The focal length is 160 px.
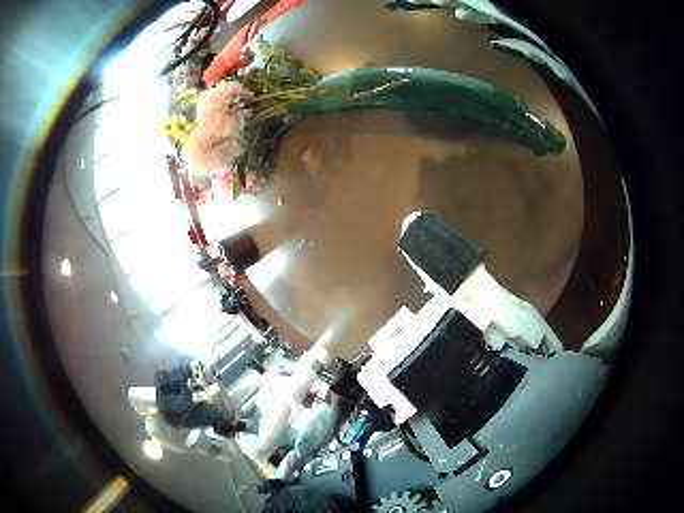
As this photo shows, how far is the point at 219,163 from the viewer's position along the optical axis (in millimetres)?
157

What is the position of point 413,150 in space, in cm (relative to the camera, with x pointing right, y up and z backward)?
(7.8, 10.4, -13.7)

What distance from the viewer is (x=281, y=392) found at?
418 mm

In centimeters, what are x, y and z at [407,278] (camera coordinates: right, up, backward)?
(9.8, -3.7, -21.3)

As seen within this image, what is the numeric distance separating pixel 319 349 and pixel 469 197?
25.38 inches

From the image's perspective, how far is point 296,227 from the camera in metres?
0.301

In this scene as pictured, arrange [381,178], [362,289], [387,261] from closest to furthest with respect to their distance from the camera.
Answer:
[381,178] < [387,261] < [362,289]

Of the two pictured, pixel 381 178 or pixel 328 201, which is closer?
pixel 381 178

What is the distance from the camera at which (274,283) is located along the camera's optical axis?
0.495 meters

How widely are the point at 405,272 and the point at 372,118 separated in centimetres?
19.4

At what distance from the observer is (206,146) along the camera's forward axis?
0.126 meters

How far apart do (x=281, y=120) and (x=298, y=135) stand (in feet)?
0.128

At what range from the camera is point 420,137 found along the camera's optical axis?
12.7 cm

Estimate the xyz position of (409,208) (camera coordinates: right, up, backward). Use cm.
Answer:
(8.2, 5.0, -17.0)

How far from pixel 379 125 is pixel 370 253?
0.539ft

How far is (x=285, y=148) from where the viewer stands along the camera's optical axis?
0.740ft

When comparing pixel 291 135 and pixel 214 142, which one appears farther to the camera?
pixel 291 135

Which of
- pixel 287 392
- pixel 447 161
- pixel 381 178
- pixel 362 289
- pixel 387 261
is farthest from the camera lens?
pixel 287 392

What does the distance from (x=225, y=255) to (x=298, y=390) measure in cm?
49.2

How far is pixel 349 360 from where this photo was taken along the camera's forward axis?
47.5 centimetres

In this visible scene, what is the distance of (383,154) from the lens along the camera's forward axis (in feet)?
0.516

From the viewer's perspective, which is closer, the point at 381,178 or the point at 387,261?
the point at 381,178

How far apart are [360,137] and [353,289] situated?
0.237 m
